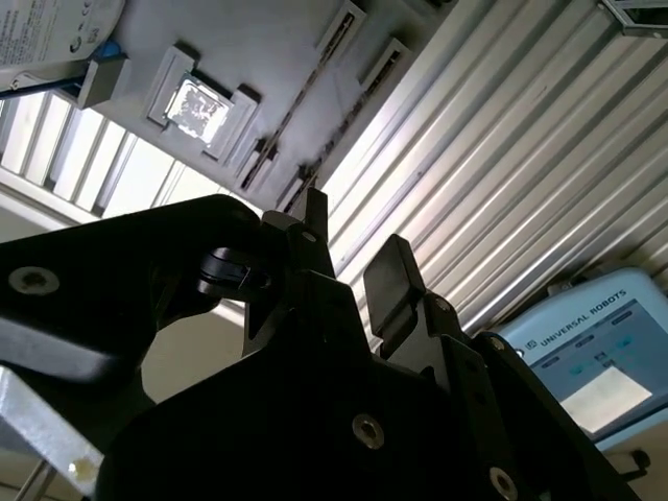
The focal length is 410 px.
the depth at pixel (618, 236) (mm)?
351
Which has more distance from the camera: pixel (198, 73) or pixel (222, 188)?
pixel (222, 188)
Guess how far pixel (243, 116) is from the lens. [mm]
285
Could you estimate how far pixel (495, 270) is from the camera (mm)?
369
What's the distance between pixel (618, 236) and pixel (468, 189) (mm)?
143
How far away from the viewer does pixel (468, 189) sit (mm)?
329
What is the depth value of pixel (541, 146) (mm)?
311
